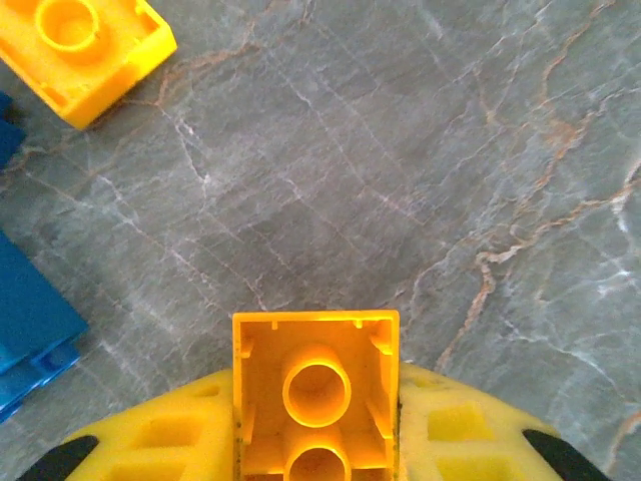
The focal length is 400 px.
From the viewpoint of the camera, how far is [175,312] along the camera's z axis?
0.327ft

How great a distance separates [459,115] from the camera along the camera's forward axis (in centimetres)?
11.3

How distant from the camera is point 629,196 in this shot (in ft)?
0.394

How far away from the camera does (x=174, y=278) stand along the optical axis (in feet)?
0.328

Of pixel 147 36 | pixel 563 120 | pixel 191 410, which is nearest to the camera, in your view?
pixel 191 410

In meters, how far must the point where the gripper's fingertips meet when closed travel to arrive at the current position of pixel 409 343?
0.029

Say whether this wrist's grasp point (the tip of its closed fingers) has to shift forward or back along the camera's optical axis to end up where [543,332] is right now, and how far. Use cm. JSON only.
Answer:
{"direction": "forward", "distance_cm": 2.0}

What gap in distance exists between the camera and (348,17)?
0.109m

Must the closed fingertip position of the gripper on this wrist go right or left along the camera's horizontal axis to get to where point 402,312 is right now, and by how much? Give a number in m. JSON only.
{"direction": "right", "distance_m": 0.023}

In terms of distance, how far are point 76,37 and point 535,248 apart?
0.436 feet

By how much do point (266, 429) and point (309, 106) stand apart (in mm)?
80

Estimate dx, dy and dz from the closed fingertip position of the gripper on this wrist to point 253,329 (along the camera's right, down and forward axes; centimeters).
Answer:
(-1.4, -1.7, -1.3)

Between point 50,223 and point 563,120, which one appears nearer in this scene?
point 50,223

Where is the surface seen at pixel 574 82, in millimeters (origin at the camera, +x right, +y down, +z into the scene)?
(79, -48, 119)

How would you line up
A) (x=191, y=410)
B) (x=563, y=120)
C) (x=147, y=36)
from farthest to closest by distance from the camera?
(x=563, y=120), (x=147, y=36), (x=191, y=410)

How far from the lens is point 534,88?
117 millimetres

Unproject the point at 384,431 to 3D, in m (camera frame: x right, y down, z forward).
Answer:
(0.013, 0.037, 0.076)

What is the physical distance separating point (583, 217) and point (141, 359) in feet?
0.429

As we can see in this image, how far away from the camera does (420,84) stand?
0.112 meters

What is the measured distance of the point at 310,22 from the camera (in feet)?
0.354

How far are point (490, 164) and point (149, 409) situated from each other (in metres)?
0.106

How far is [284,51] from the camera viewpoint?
10.6cm

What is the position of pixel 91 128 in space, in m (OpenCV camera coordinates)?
(-0.056, -0.028, 0.098)

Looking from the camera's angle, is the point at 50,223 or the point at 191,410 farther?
the point at 50,223

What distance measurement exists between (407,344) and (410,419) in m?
0.039

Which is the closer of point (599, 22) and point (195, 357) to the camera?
point (195, 357)

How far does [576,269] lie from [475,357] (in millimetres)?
41
